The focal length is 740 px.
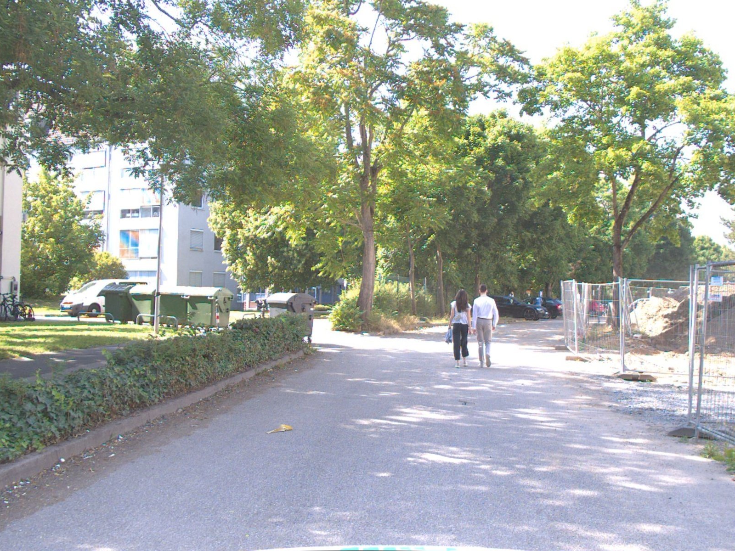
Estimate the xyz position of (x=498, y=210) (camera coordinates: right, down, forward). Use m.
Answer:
(6.64, -3.17, 37.78)

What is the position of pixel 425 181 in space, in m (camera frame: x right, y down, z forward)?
(2.42, -3.75, 31.13)

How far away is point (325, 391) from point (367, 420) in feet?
8.45

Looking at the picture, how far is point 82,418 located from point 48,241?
39854 mm

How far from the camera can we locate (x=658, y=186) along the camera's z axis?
2605cm

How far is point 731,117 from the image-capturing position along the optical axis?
2276 centimetres

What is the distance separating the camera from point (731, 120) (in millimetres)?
22770

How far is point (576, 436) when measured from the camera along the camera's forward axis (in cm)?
858

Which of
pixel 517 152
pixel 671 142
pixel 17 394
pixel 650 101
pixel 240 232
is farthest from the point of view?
pixel 240 232

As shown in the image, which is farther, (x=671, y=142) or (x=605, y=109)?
(x=671, y=142)

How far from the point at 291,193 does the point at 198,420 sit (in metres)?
9.84

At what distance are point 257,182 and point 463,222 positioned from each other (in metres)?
25.2

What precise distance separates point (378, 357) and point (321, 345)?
335cm

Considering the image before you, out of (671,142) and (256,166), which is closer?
(256,166)

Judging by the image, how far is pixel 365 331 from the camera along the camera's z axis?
2633cm

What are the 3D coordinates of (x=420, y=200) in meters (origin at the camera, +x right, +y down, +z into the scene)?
(2.02, -2.74, 28.54)

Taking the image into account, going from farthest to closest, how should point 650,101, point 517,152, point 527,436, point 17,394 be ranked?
point 517,152, point 650,101, point 527,436, point 17,394

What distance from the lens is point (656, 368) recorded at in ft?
51.1

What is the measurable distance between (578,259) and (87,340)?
5899cm

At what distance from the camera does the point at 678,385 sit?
14310 millimetres

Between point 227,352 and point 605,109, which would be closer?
point 227,352

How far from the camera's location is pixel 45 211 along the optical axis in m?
43.5

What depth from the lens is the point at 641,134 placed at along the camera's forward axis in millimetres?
27252
